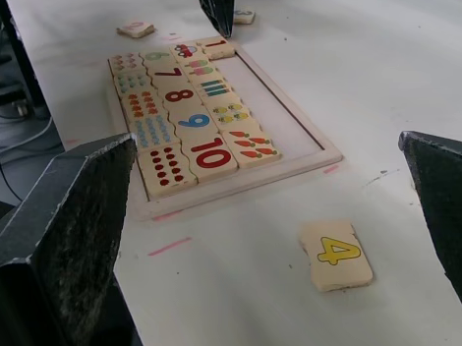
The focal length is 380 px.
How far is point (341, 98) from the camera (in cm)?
29.8
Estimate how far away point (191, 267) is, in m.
0.184
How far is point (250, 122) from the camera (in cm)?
26.8
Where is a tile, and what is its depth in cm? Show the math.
Location: (340, 265)
Opposite edges: (311, 261), (361, 246)
Span in pixels = √((361 − 311)² + (261 − 246)²) = 52 px
Real span ≈ 2.7 cm
Distance = focal length × real span / span in pixels = 380 × 2.7 / 52 = 19.7 cm
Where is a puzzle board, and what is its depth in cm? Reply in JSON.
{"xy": [219, 133], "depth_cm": 25.9}
